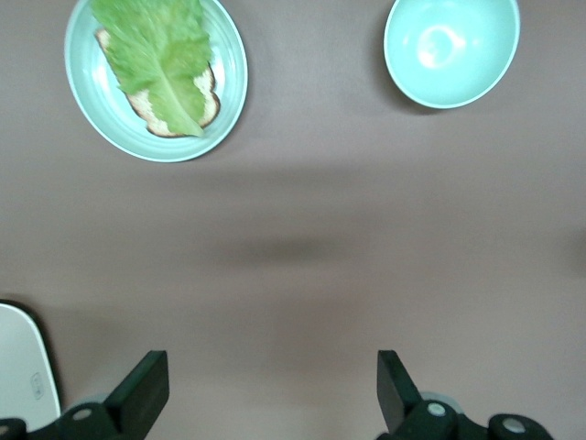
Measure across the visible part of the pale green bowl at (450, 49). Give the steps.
Actual size ~ 13.2 cm
Opposite edges: (385, 54), (514, 54)
Apparent size = 514 - 385 = 129 px
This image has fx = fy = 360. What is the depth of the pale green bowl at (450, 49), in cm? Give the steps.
Distance = focal length * actual size / apparent size = 360 * 13.2 / 129 = 36.8 cm
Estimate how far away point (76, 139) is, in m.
0.438
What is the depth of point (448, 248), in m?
0.484
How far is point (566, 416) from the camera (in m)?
0.571
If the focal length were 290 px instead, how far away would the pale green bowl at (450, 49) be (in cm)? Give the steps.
Distance = focal length * actual size / apparent size = 290 * 13.2 / 129 = 29.7 cm
